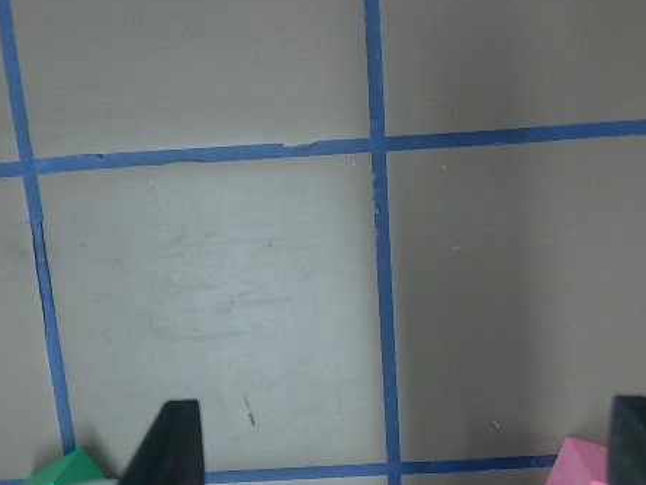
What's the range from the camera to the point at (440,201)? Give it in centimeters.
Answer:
Roughly 46.2 centimeters from the viewpoint.
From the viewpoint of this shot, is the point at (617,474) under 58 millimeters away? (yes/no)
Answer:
no
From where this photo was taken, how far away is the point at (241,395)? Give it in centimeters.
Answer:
The camera is 49.5 centimeters from the point at (241,395).
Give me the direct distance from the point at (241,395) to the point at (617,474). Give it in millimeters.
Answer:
Somewhere around 388 millimeters.
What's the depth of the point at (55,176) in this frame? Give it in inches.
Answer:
Maybe 18.7 inches.
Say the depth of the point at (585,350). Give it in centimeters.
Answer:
Somewhere near 47.2 centimeters.
